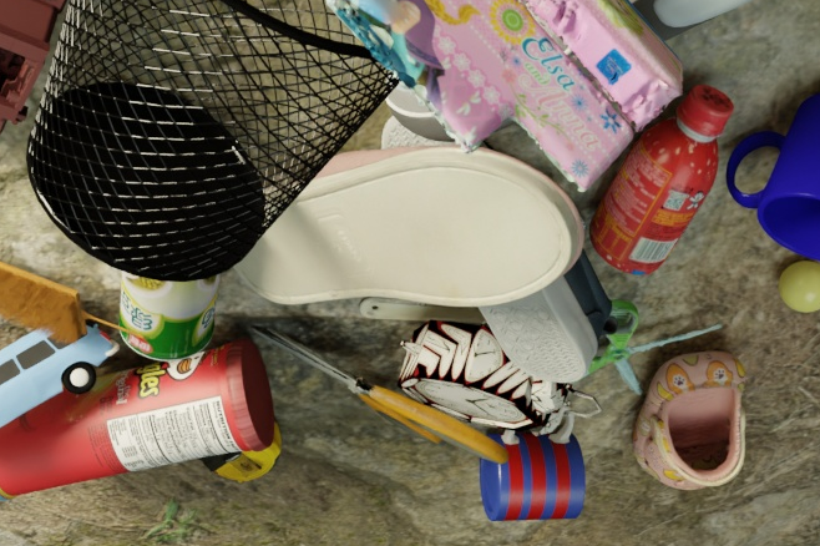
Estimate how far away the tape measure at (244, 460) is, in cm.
96.3
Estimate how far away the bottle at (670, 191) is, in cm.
77.2
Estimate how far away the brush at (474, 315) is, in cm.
89.5
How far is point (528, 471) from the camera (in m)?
0.96
